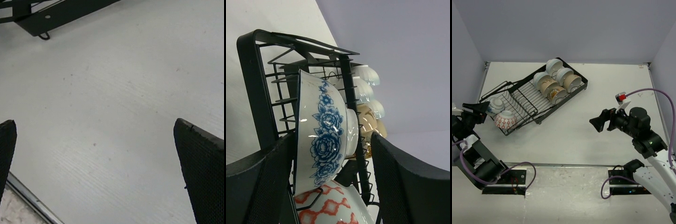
Left or right of the gripper: the metal strip near [34, 200]? Reply in plain English. Answer: With respect to the fingers, the metal strip near [34, 200] is located on the left.
Robot, how far forward along the gripper's pointing direction is the metal strip near [34, 200] from your fingertips? Reply in plain English. Answer: In the pointing direction, the distance still to close between the jaws and the metal strip near [34, 200] is 40 mm.
